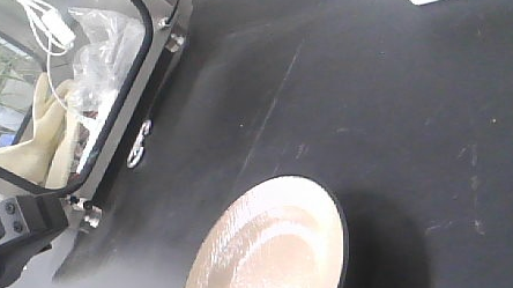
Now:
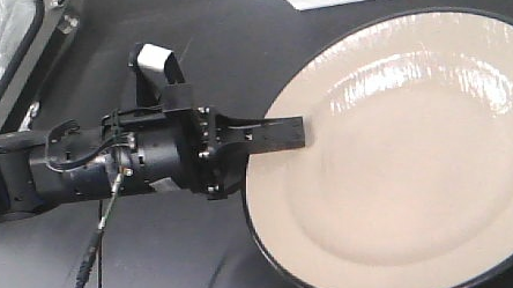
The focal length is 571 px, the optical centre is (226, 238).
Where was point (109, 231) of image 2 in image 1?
hidden
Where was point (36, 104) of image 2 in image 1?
[148, 122]
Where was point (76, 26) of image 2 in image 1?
[183, 43]
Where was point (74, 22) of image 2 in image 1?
[181, 40]
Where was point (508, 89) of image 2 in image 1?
out of view
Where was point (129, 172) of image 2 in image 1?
moved
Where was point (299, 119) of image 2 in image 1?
moved
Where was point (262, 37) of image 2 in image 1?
[377, 37]
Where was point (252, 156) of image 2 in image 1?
moved
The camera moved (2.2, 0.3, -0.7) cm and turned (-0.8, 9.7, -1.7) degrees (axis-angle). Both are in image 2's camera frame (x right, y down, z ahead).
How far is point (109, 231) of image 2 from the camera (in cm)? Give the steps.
Match in image 1: hidden, so can't triangulate
Depth ≈ 66.6 cm
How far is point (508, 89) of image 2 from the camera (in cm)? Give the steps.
Match in image 1: out of view, so can't triangulate
Depth ≈ 35.1 cm
